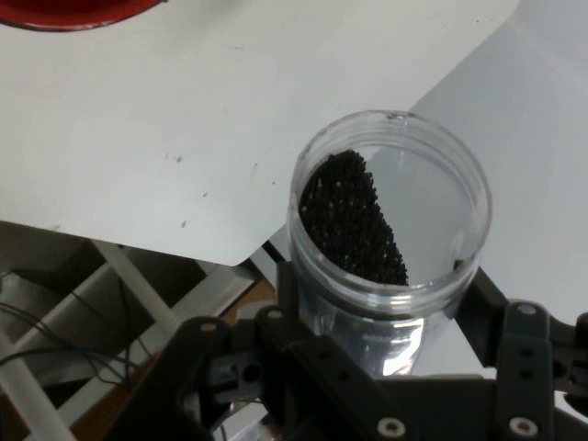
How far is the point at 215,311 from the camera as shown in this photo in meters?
1.299

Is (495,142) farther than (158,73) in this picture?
Yes

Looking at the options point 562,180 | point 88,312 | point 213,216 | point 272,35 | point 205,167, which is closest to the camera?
point 272,35

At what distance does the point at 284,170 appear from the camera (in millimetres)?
689

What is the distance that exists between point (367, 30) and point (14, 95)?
0.353 m

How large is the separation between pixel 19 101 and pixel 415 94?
0.609 metres

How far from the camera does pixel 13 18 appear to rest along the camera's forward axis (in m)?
0.209

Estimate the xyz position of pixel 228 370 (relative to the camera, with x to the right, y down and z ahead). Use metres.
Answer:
(-0.016, 0.037, 0.137)

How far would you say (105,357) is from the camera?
1.243m

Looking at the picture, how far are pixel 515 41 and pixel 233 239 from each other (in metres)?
0.672

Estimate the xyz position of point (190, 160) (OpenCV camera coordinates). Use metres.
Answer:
(-0.096, -0.055, 0.511)

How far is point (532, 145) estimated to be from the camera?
1031 millimetres

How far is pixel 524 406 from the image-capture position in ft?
0.334

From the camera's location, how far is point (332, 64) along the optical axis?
562 mm

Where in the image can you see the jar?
[390,234]

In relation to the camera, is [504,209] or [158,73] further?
[504,209]

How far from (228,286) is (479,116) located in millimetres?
629

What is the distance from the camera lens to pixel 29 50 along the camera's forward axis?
0.304 m
